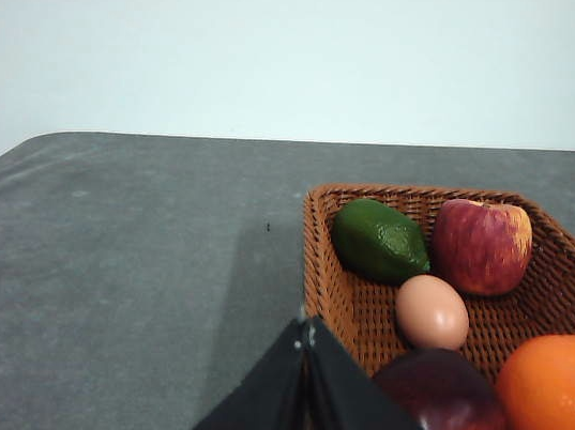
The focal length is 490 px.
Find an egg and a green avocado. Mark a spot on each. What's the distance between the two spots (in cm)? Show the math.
Egg: at (433, 310), depth ~ 29.8 cm
Green avocado: at (379, 240), depth ~ 36.3 cm
Gap across the image ~ 4.6 cm
Depth gap = 36.3 - 29.8 = 6.5 cm
Distance = sqrt(gap across the image**2 + depth gap**2) = sqrt(4.6**2 + 6.5**2) = 8.0 cm
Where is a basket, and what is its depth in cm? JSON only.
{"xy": [329, 270], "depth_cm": 32.7}
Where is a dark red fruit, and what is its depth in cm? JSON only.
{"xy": [441, 400], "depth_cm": 20.9}
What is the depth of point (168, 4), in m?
0.658
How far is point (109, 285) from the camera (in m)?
0.388
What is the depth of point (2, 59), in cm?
68.5
